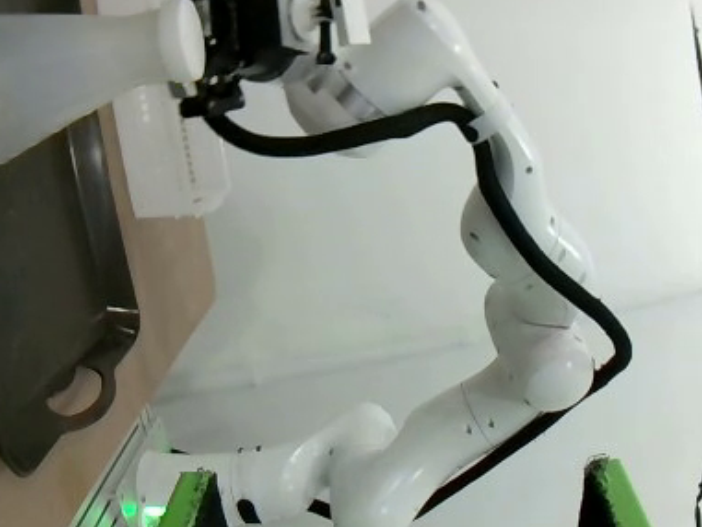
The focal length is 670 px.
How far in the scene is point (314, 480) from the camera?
1.001 metres

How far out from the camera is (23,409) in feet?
1.393

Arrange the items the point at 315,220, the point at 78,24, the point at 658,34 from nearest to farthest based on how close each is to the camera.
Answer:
the point at 78,24, the point at 658,34, the point at 315,220

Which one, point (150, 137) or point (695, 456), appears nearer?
point (150, 137)

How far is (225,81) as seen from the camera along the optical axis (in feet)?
1.674

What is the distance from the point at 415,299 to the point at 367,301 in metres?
0.122

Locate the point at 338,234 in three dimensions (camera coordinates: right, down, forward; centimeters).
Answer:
(-3.2, -7.1, 165.2)

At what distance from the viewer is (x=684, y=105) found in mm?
1422

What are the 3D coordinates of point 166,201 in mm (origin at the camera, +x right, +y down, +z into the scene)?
(-210, -70, 740)

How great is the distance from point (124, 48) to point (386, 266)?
1324 mm

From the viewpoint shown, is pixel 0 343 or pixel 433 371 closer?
pixel 0 343

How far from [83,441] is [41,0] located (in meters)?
0.387

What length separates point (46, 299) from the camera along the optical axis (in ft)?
1.612

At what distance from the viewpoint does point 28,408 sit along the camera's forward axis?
0.433m

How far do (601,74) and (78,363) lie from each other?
4.322 feet

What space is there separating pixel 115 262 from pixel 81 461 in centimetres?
19.9

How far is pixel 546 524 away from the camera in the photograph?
177.8 cm

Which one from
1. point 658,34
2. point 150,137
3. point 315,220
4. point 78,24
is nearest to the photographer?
point 78,24

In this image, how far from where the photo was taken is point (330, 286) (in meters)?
1.696

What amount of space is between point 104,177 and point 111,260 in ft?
0.259

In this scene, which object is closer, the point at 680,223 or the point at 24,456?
the point at 24,456

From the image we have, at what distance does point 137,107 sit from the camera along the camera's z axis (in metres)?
0.695

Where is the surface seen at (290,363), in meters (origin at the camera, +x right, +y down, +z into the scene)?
(-0.164, 0.268, 1.772)
